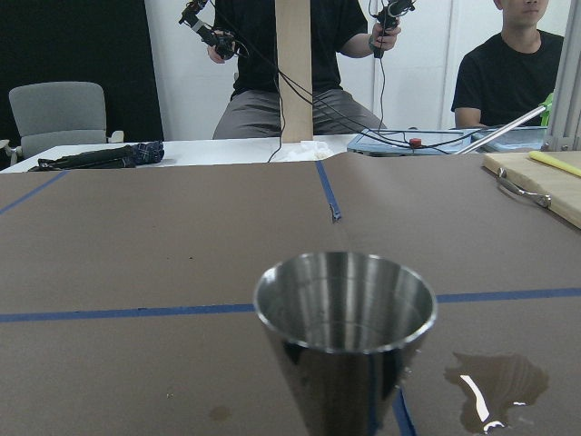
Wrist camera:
<question>How far off is the spot at pixel [70, 115] from whoever took this picture?
A) 0.56 meters
B) 0.28 meters
C) 1.10 meters
D) 2.18 meters</question>
<answer>D)</answer>
<question>Camera-to-spot at pixel [71, 162] range?
A) 3.06 meters
B) 1.70 meters
C) 0.94 meters</question>
<answer>C)</answer>
<question>Is the spot at pixel [465, 143] less than 2.4 meters out from the lens?
A) Yes
B) No</question>
<answer>A)</answer>
<question>At what distance from the camera does the spot at pixel [559, 299] appear?
A) 0.31 meters
B) 0.17 meters
C) 0.05 meters
D) 0.09 meters</question>
<answer>A)</answer>
